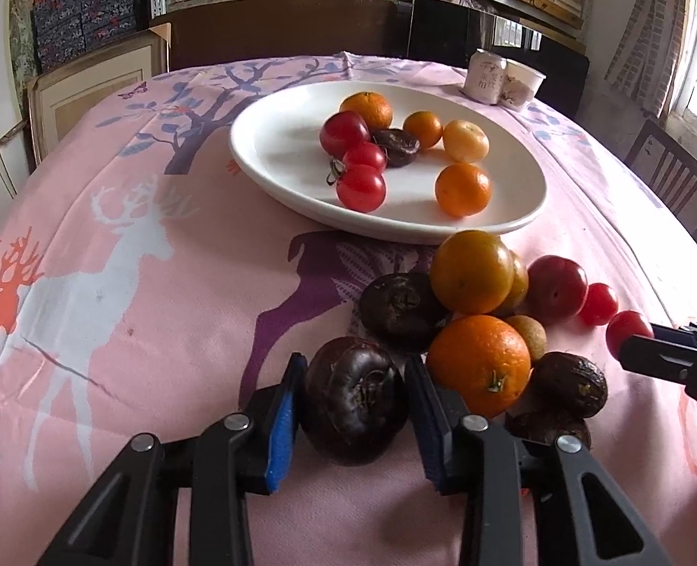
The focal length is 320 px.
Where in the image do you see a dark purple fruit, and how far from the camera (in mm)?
[355,399], 96 mm

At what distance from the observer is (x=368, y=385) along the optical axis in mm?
100

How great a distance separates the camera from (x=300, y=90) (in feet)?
0.912

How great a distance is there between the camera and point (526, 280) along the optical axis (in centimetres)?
15.0

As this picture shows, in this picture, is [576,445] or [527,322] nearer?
[576,445]

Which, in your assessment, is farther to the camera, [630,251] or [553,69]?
[553,69]

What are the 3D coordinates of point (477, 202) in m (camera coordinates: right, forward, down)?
(0.081, 0.187, -0.051)

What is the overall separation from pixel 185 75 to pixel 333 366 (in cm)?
56.9

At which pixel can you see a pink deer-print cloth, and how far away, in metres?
(100, 264), 0.159 metres

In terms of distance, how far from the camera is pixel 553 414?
10.9 cm

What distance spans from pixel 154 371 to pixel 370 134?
211mm

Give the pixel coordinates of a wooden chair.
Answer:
[677, 181]

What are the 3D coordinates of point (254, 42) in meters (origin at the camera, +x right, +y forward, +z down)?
(-0.332, 0.850, -0.837)

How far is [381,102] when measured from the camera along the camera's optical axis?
0.243m

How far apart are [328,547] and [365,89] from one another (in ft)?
1.251

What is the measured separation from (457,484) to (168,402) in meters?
0.121

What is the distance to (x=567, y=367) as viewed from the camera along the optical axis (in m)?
0.111

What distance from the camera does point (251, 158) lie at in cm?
20.0

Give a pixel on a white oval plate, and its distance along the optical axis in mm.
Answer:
(276, 145), 244 mm

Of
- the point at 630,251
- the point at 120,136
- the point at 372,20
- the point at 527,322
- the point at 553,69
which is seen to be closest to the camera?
the point at 527,322

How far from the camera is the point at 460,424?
7.6cm
